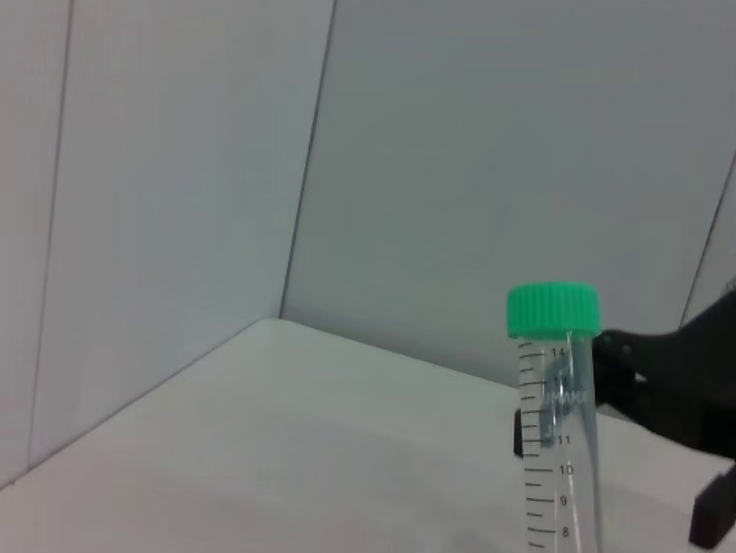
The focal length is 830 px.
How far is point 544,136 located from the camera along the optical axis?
0.769 meters

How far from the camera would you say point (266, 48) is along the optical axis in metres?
0.663

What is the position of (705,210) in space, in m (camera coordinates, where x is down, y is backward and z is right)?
(-0.059, -0.752, 0.301)

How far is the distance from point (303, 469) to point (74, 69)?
311mm

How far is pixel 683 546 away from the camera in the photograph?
61.0 cm

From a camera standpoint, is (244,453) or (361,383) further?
(361,383)

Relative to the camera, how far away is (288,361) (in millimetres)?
766

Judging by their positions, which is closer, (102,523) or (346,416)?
(102,523)

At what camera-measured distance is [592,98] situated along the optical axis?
75.1cm

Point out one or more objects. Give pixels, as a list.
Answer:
- test tube [561, 445]

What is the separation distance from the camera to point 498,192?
0.792 m

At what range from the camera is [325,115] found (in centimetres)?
81.4

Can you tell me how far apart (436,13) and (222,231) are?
28.6 centimetres

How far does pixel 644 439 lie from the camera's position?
773 millimetres

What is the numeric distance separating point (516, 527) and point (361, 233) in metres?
0.349

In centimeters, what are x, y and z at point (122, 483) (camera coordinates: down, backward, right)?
(13.1, -53.5, -15.5)

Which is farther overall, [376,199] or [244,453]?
[376,199]

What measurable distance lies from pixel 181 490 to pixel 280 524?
0.068m
